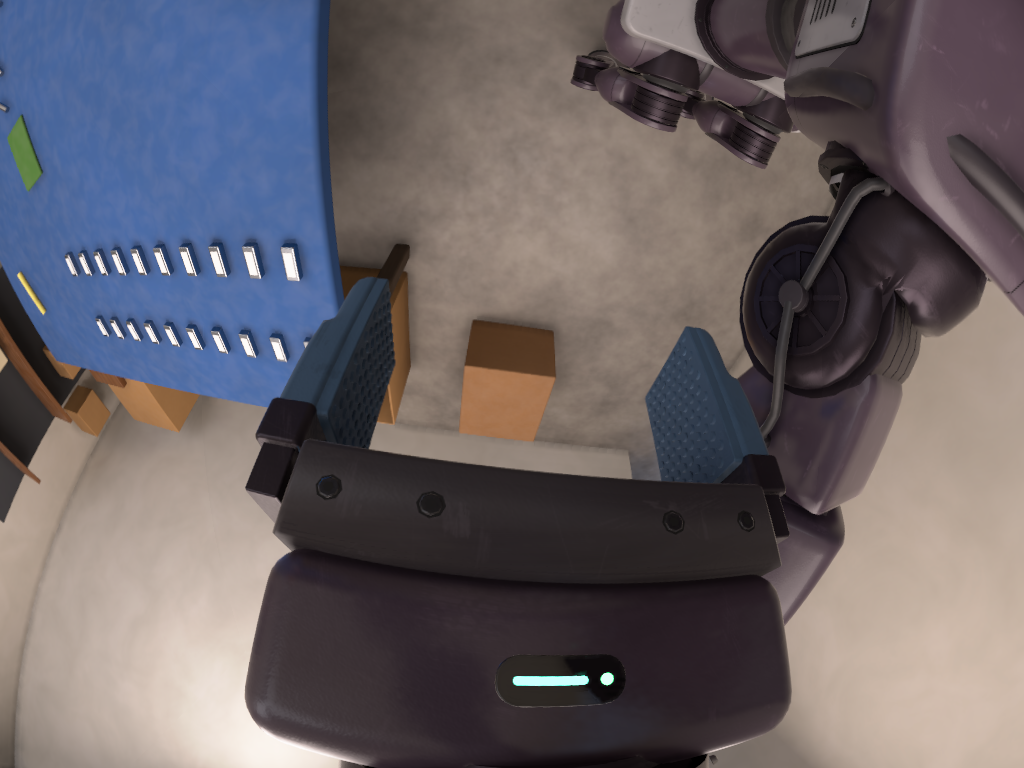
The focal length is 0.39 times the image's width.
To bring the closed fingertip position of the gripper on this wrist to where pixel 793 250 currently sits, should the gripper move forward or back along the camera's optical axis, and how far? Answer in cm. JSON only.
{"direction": "forward", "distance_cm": 3.3}

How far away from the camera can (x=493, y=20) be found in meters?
0.788

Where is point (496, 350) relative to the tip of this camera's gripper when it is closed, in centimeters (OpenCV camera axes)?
(-6.8, -11.7, 140.6)

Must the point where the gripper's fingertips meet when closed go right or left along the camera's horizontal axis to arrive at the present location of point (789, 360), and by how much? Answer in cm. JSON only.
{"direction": "right", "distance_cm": 13.9}

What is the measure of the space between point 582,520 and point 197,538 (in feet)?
7.724

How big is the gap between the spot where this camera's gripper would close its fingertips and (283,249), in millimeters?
618

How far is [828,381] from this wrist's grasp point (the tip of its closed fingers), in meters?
0.153

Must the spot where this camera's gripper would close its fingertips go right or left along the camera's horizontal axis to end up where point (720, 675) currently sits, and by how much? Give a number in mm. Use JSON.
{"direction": "right", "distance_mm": 26}

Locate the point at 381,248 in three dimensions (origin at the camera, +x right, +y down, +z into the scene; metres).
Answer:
(-0.498, -0.517, 1.394)

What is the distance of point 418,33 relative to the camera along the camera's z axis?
2.666 ft

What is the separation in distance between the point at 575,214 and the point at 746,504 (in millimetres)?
1361

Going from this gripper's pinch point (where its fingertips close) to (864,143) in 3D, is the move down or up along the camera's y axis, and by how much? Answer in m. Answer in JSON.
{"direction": "up", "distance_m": 0.087}

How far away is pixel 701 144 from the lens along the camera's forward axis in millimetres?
1028

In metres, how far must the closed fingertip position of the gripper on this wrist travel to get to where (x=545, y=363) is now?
1.407

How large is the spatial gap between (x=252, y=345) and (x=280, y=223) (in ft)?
1.061

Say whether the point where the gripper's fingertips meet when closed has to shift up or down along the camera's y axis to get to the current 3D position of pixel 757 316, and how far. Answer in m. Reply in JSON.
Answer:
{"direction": "up", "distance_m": 0.024}

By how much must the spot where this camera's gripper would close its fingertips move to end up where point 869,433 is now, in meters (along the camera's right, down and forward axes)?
(0.183, 0.040, 0.018)

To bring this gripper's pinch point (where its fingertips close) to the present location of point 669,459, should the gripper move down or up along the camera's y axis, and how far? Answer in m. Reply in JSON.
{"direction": "down", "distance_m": 0.038}

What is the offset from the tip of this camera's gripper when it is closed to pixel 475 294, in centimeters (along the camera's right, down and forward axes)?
(-15.3, -34.5, 142.0)

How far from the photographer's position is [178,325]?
0.707 meters
